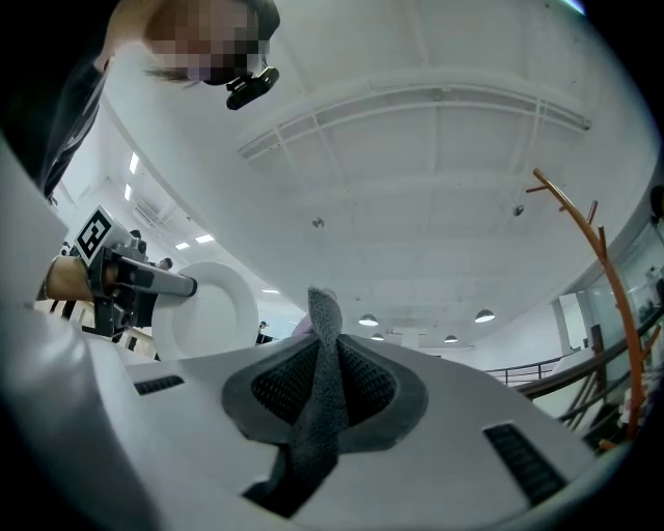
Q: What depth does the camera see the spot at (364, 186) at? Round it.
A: 2.5 metres
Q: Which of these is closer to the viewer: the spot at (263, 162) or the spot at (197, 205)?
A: The spot at (197, 205)
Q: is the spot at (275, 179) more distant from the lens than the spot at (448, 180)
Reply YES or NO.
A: YES
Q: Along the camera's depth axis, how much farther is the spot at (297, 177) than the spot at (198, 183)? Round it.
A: 0.9 metres
